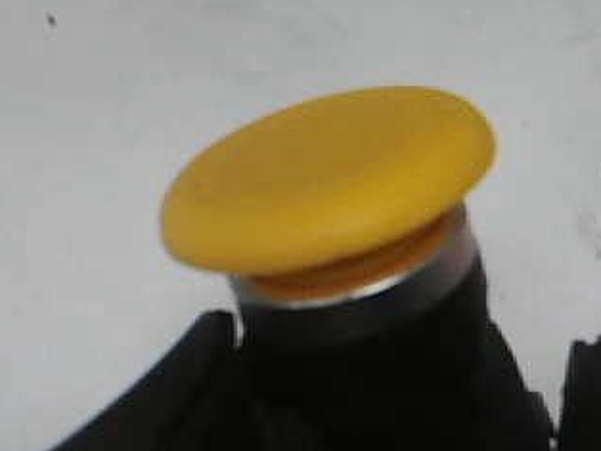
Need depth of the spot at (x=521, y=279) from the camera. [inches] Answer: 8.8
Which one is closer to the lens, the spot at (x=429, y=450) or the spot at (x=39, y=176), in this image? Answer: spot at (x=429, y=450)
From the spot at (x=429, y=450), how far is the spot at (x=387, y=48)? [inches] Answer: 5.9
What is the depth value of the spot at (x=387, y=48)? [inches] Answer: 9.4
